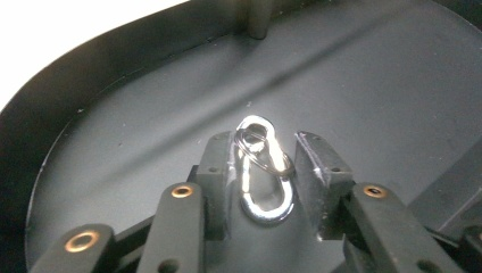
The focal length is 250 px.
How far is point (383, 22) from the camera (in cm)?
17.2
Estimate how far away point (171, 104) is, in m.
0.13
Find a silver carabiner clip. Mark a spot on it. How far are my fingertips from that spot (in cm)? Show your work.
Where the fingertips would meet: at (262, 153), depth ≈ 11.4 cm
Silver carabiner clip: at (263, 140), depth ≈ 10.4 cm
Ahead = object depth − fingertip depth = 10.4 − 11.4 = -1.0 cm
Right of the fingertips ≈ 0.0 cm
Down from the fingertips ≈ -0.6 cm
Total distance = √(ahead² + right² + down²) = √((-1.0)² + 0.0² + (-0.6)²) = 1.2 cm
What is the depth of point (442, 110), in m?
0.14
